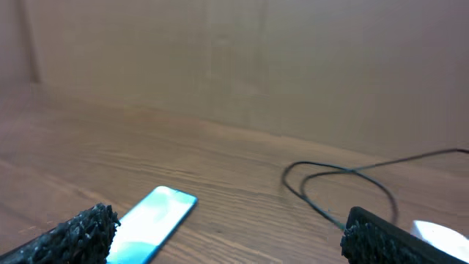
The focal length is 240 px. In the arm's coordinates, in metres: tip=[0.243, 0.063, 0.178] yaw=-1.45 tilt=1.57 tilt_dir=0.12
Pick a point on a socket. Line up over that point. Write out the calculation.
Socket: at (440, 235)
Going straight down, the gripper lands: below the picture
Offset right in the picture ≈ 0.296 m
Offset up in the picture ≈ 0.164 m
Picture right, in the arm's axes = (cos(yaw), sin(yaw)) = (cos(-1.45), sin(-1.45)) = (0.121, -0.993)
Picture up, in the arm's axes = (-sin(yaw), cos(yaw)) = (0.993, 0.121)
Move = offset right · picture right + offset up · picture up = 0.296 · (0.121, -0.993) + 0.164 · (0.993, 0.121) = (0.199, -0.274) m
Goal = tip + move = (0.243, 0.063) + (0.199, -0.274) = (0.442, -0.211) m
Distance to move = √(0.199² + (-0.274)²) = 0.339 m
Lined up to begin with (within 0.02 m)? 0.339 ≥ 0.02, so no
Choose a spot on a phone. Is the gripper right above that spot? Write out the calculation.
Phone: at (150, 219)
Going straight down, the gripper lands: below the picture
Offset right in the picture ≈ -0.099 m
Offset up in the picture ≈ 0.173 m
Picture right, in the arm's axes = (cos(yaw), sin(yaw)) = (cos(-1.45), sin(-1.45)) = (0.121, -0.993)
Picture up, in the arm's axes = (-sin(yaw), cos(yaw)) = (0.993, 0.121)
Move = offset right · picture right + offset up · picture up = -0.099 · (0.121, -0.993) + 0.173 · (0.993, 0.121) = (0.160, 0.119) m
Goal = tip + move = (0.243, 0.063) + (0.160, 0.119) = (0.403, 0.182) m
Distance to move = √(0.160² + 0.119²) = 0.199 m
Lined up (within 0.02 m)? 0.199 ≥ 0.02, so no
